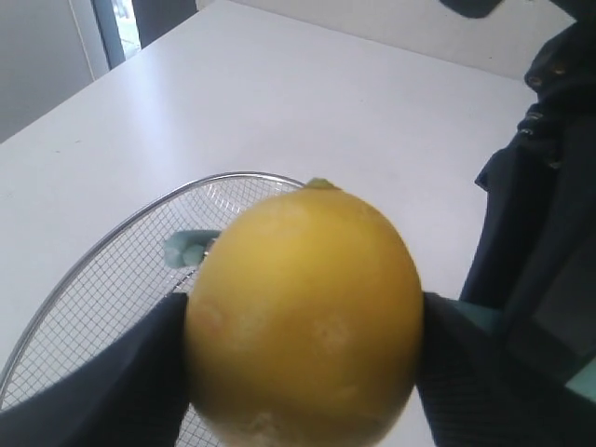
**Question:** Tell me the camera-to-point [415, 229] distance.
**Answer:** About 48.7cm.

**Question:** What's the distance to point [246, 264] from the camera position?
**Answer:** About 9.4cm.

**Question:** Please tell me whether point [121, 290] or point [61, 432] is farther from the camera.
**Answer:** Point [121, 290].

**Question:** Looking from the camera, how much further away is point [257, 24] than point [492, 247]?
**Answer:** About 65.5cm.

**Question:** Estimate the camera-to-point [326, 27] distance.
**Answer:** About 81.4cm.

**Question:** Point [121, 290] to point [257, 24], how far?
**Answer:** About 57.1cm.

